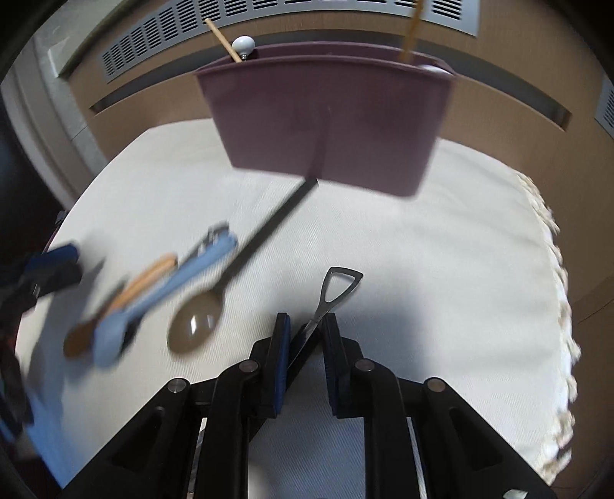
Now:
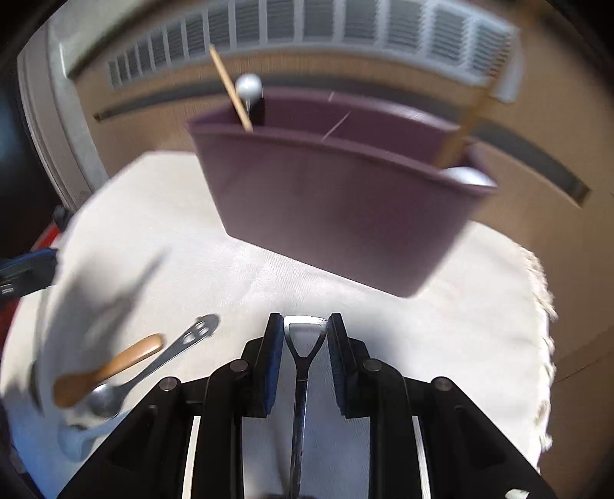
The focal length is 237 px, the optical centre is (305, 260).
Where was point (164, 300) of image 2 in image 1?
[177, 229]
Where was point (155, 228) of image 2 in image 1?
[165, 179]
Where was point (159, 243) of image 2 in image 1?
[169, 188]
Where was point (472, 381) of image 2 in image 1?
[485, 272]
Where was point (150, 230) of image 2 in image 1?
[160, 181]
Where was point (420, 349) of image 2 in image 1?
[426, 240]
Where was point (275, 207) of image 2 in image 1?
[275, 124]
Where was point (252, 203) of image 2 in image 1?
[254, 126]
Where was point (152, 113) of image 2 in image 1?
[149, 91]
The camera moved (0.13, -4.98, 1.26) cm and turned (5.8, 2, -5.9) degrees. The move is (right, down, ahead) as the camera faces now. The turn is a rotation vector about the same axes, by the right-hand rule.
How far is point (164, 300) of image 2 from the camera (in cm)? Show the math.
Match in image 1: (177, 229)
Lens distortion: too large to triangulate
Depth ≈ 15.8 cm
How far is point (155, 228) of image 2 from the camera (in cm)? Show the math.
Match in image 1: (165, 179)
Lens distortion: too large to triangulate
Depth ≈ 20.5 cm
